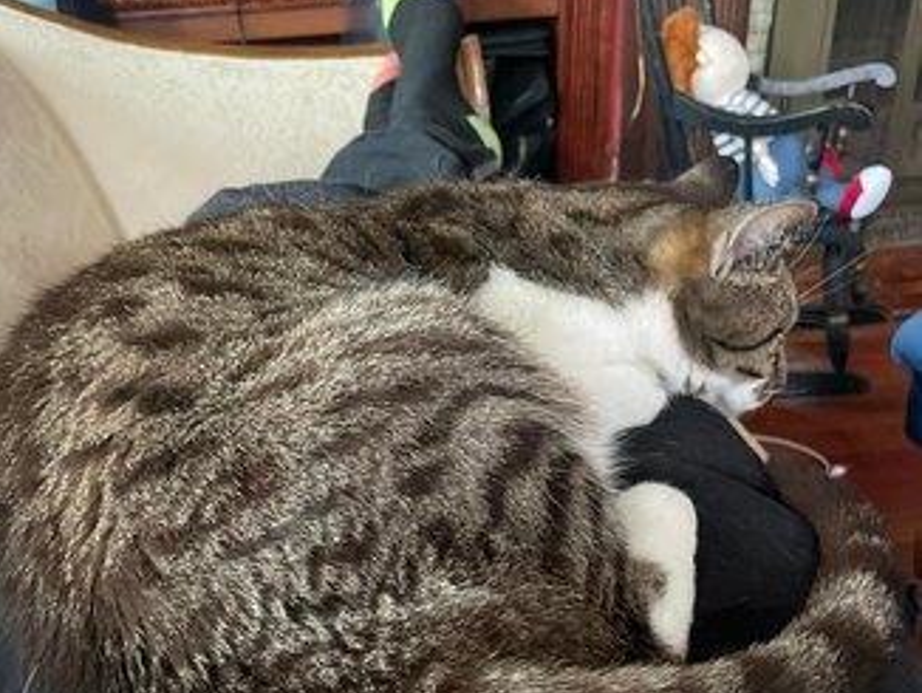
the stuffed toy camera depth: 2.41 meters
